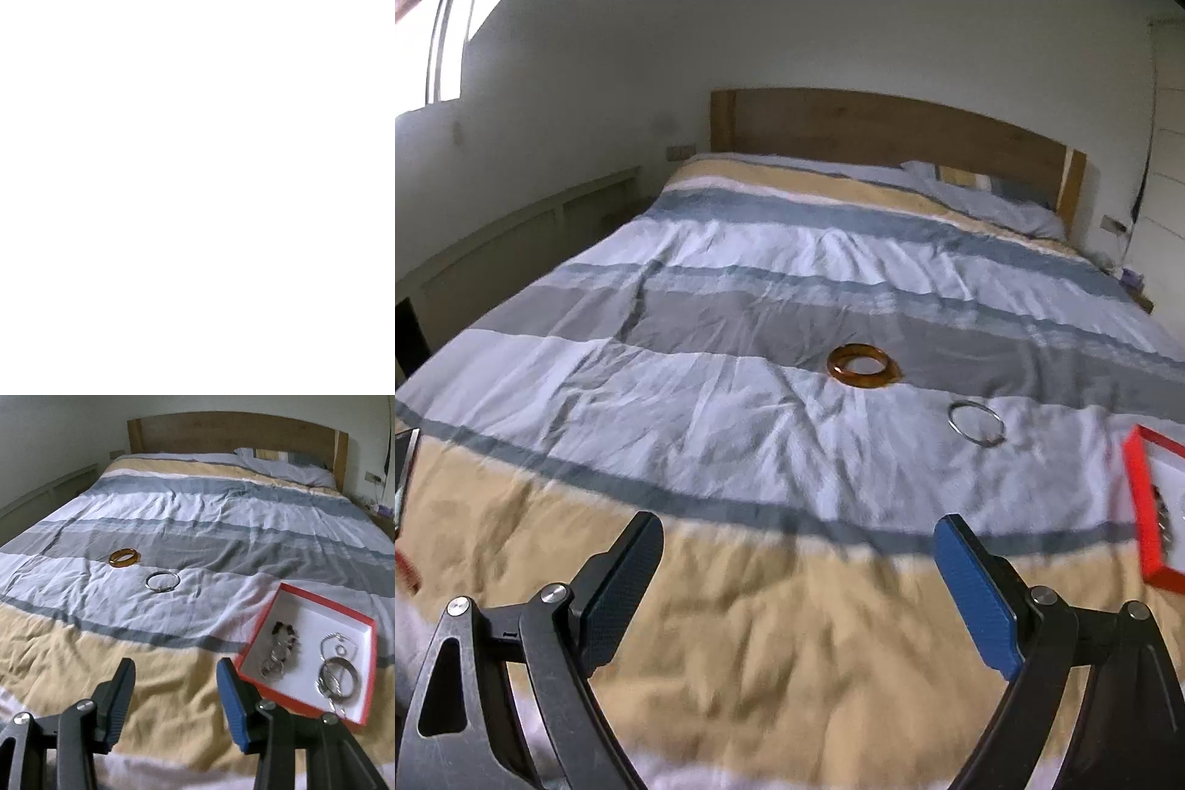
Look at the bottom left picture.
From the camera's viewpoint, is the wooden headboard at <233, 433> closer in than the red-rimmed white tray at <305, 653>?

No.

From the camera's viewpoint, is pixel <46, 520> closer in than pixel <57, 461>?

Yes.

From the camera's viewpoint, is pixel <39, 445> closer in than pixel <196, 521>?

No.

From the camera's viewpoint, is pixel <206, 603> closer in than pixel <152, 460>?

Yes.

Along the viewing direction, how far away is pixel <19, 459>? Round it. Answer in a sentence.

From the viewpoint of this photo, pixel <19, 459> is 95 centimeters away.

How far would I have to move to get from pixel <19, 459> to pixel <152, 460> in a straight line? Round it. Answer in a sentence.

The distance separating pixel <19, 459> and pixel <152, 460> is roughly 100 centimeters.

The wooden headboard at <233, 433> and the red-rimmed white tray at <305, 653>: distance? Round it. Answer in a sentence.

Between the wooden headboard at <233, 433> and the red-rimmed white tray at <305, 653>, the distance is 174 centimeters.

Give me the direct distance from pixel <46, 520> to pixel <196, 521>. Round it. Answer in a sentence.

The distance separating pixel <46, 520> and pixel <196, 521> is roughly 69 centimeters.

